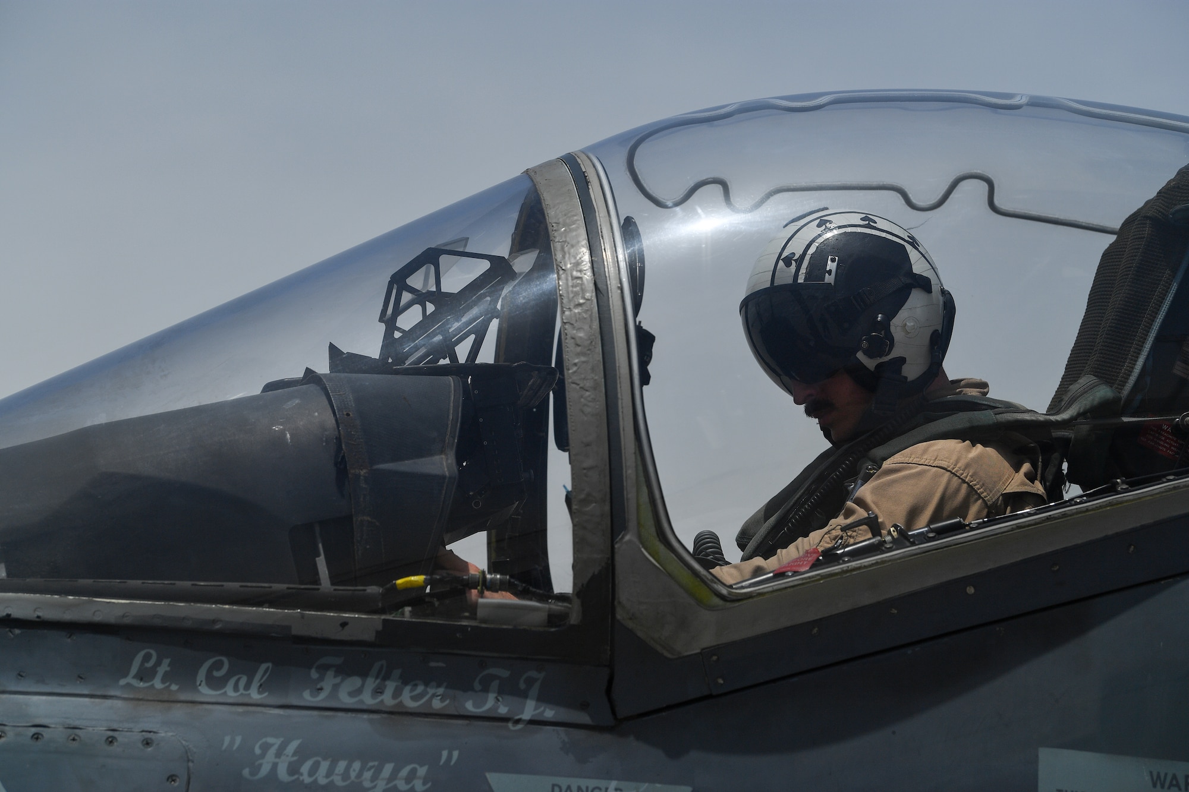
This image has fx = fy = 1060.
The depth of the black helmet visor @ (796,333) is 151 cm.
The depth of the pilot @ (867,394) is 153 cm.
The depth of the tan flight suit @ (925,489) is 137 cm.
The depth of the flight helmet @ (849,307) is 151 cm.
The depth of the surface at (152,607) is 117 cm.
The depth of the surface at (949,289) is 156 cm.
